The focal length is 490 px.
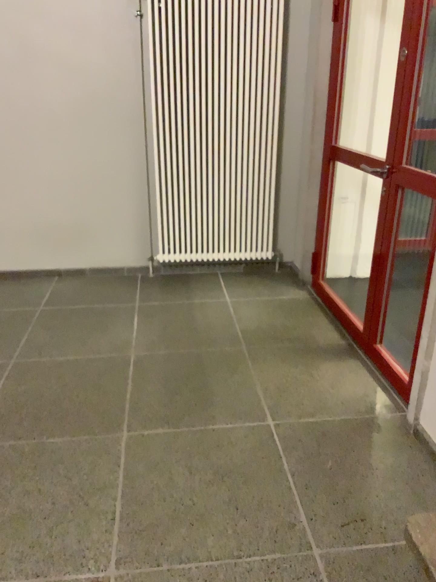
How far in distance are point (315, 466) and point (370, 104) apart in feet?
8.68

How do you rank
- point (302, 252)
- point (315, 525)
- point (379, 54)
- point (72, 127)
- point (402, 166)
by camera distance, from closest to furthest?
point (315, 525), point (402, 166), point (379, 54), point (72, 127), point (302, 252)

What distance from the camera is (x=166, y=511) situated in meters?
1.79

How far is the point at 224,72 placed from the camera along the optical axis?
353 centimetres

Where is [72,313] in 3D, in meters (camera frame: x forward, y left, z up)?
(3.38, 1.00, -0.20)

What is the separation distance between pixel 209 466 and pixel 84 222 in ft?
8.28

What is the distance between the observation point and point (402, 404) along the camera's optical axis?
2.37 m

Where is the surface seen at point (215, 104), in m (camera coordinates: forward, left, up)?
(3.61, 0.01, 1.34)

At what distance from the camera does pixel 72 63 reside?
3.50 metres

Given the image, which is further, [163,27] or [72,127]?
[72,127]

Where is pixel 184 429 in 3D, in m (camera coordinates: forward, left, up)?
(2.23, 0.15, -0.67)

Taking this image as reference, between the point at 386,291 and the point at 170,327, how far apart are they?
136 centimetres

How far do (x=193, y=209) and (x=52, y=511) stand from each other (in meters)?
2.58

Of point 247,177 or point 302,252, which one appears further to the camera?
point 302,252

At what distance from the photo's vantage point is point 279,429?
2.24 m

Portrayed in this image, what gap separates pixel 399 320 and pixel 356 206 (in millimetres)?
984

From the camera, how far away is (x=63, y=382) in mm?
2582

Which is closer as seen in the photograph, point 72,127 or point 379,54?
point 379,54

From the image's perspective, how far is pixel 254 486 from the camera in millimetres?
1912

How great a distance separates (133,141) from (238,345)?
72.9 inches

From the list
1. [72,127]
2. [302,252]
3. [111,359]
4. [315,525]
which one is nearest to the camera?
[315,525]

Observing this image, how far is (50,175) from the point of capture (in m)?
3.77

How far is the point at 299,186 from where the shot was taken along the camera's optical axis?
13.1 feet
